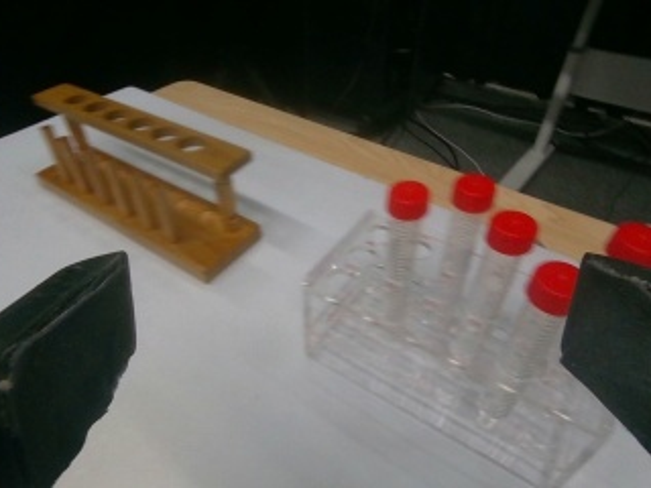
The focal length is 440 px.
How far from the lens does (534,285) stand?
6.91 inches

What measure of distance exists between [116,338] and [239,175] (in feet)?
1.281

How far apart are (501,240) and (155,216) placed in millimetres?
278

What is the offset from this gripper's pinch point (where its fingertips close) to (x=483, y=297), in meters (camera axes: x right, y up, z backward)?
(0.078, -0.021, -0.118)

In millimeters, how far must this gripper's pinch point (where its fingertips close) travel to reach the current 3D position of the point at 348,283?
138

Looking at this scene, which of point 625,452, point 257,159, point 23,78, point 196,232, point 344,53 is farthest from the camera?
point 344,53

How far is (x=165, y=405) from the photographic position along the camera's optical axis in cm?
26.5

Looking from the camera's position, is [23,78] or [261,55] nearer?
[23,78]

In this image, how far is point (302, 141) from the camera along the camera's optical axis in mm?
545

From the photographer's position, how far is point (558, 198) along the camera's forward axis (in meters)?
1.475

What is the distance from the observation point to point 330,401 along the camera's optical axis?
0.271m

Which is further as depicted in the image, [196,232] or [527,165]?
[527,165]

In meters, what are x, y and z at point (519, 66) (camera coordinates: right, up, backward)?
(0.843, 0.775, -1.959)

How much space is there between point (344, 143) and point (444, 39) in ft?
5.121

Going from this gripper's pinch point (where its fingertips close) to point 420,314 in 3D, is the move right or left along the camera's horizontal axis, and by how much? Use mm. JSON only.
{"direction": "right", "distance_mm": 46}

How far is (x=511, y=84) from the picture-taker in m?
2.020

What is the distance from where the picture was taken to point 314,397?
0.273 metres

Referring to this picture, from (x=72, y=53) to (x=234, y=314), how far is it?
100.2 centimetres

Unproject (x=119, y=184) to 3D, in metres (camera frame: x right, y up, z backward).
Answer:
(-0.170, 0.049, -0.354)

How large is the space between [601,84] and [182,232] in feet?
5.082

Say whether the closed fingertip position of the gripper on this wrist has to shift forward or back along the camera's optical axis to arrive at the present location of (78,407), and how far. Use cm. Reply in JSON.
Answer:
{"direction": "back", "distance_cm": 4.6}

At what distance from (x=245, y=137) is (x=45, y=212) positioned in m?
0.224

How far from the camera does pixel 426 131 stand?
5.950 ft

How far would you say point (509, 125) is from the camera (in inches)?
72.90

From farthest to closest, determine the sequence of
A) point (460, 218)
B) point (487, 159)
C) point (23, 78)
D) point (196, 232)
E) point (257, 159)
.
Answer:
point (487, 159) > point (23, 78) > point (257, 159) > point (196, 232) > point (460, 218)

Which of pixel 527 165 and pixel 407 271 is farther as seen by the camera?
pixel 527 165

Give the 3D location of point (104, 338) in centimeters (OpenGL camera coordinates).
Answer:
(-3.7, -1.6, -7.3)
